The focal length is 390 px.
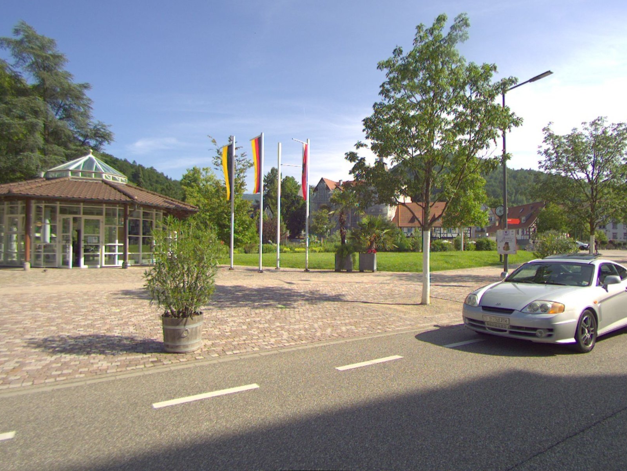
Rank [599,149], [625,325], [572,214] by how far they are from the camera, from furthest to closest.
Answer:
1. [572,214]
2. [599,149]
3. [625,325]

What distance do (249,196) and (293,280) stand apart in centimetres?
1642

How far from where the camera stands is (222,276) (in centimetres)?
1524

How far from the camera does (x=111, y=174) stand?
22.9 m

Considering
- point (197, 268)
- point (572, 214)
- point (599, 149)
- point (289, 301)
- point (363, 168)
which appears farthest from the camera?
point (572, 214)

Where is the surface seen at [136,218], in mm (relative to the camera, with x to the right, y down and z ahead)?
(-10039, -924, 21935)

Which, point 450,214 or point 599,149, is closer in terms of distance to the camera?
point 599,149

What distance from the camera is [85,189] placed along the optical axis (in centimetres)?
1894

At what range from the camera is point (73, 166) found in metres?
21.6

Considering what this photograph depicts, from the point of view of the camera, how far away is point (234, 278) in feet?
46.5

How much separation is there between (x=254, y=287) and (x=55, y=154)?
31.4 metres

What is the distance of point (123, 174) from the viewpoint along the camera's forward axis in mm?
23584

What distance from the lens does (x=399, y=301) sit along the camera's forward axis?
10116 millimetres

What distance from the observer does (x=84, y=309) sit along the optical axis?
8.14 m

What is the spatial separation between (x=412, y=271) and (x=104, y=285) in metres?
13.2

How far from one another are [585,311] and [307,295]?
261 inches

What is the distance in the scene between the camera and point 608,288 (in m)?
6.18

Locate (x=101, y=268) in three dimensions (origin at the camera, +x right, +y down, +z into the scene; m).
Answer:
(-10.10, 1.50, 18.38)

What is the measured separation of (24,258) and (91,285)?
933cm

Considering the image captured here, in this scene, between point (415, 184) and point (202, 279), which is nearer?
point (202, 279)

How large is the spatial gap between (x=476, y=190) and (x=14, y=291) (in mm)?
35415

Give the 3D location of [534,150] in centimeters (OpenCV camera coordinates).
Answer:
(1004, -371, 1757)

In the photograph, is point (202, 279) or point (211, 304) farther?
point (211, 304)
